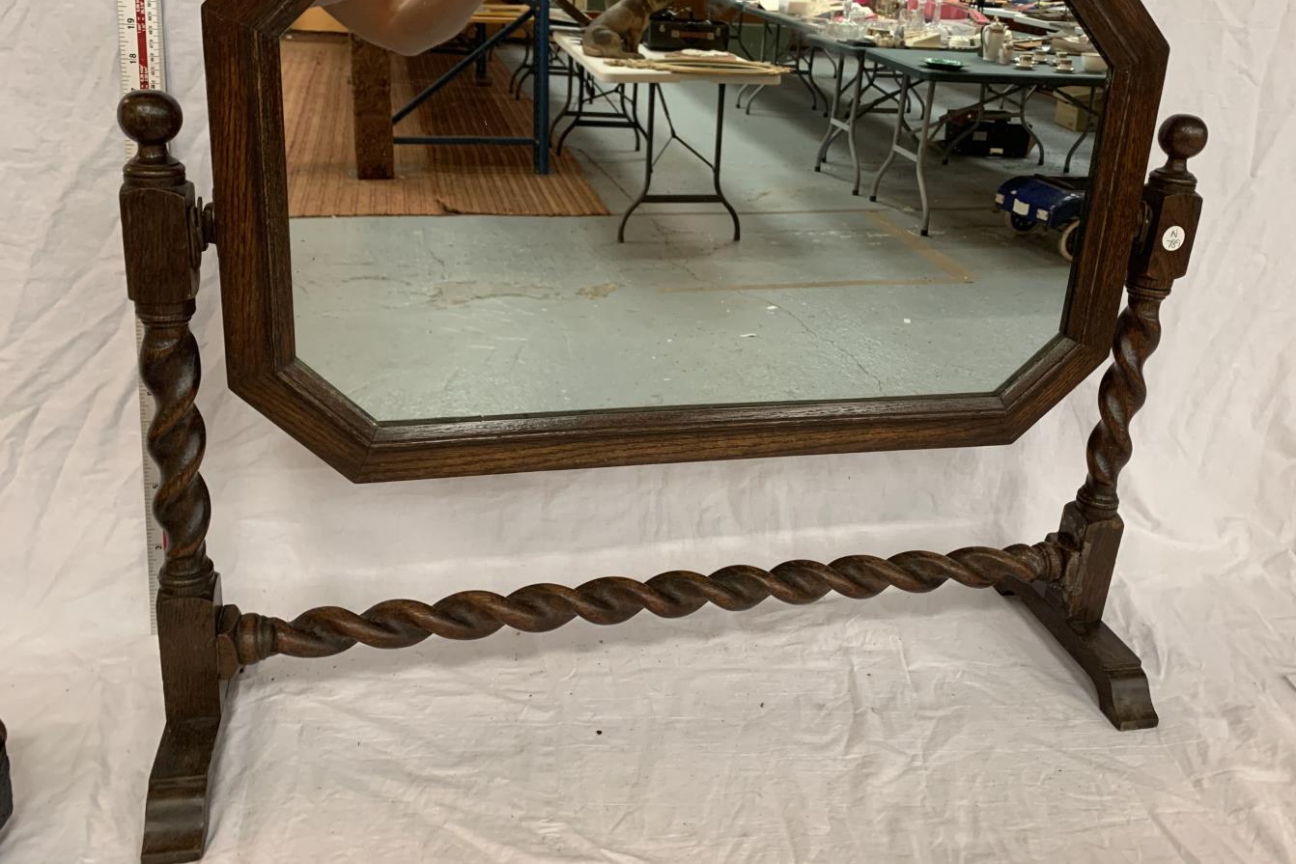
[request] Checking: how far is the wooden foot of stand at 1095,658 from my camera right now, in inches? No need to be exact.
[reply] 54
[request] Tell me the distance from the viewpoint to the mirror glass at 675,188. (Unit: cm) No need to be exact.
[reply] 128
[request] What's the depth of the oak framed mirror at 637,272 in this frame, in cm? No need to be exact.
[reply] 130
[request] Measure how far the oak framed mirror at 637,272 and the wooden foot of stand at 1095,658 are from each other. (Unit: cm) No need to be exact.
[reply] 47
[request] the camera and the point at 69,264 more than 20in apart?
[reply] Yes.
